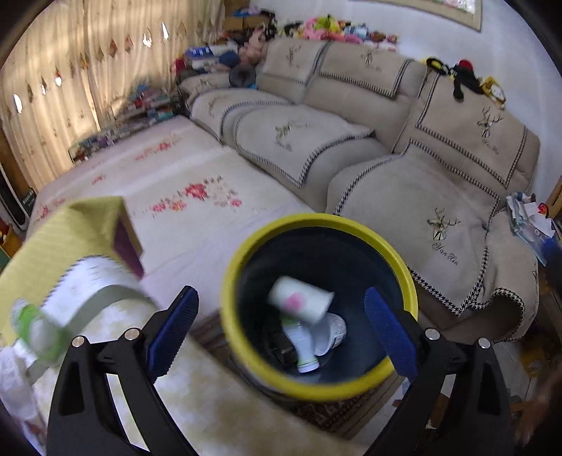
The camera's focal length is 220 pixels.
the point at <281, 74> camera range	1.37 m
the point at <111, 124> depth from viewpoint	1.56 m
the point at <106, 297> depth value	0.15 m
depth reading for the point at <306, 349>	0.36 m
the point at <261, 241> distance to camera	0.27 m
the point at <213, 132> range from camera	1.39 m
